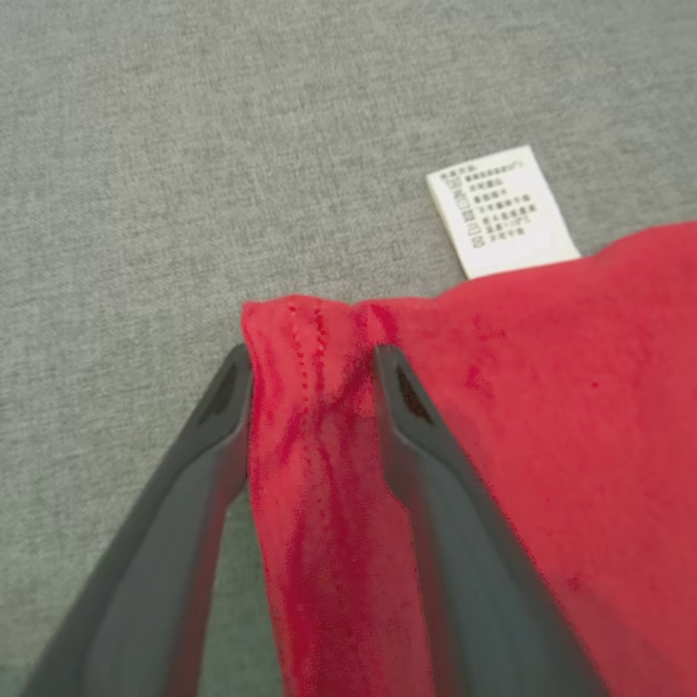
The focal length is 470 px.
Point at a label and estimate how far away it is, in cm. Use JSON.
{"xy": [493, 196], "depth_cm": 10.9}
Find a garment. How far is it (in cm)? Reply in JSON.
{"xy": [674, 378], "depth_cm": 9.7}
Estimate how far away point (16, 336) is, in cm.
10.7
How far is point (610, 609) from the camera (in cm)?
8.6
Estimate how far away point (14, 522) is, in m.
0.10
